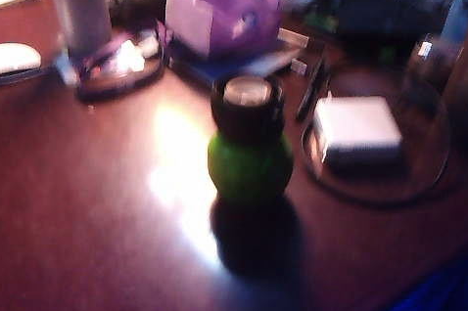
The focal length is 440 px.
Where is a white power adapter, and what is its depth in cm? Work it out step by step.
Pixel: (356, 130)
Endpoints: (314, 129), (398, 129)
Span in the image = 398 - 314 = 84 px
Actual span ≈ 8.9 cm
Distance = focal length · actual span / span in the image = 440 · 8.9 / 84 = 46.6 cm
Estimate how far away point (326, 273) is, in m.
0.373
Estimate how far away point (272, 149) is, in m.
0.379
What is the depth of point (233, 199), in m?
0.399
